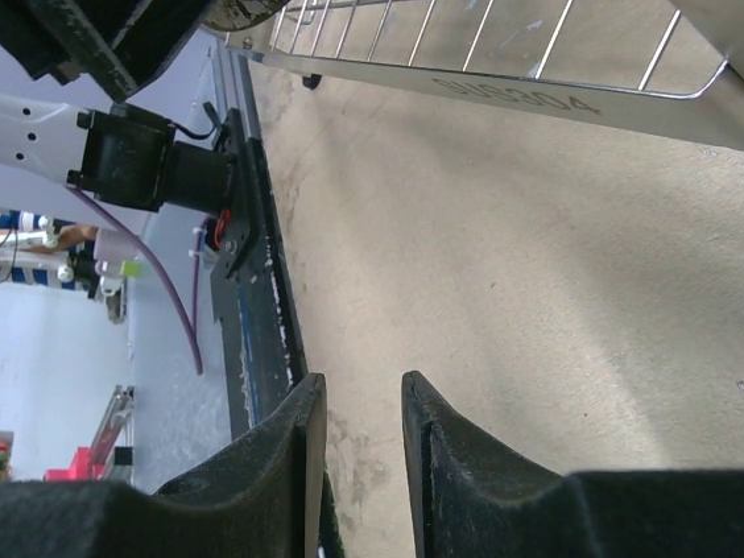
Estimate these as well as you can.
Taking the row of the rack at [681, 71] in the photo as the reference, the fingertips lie below it.
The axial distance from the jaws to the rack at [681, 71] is 89 millimeters.
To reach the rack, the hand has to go right.
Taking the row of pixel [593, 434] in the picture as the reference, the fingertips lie above it.
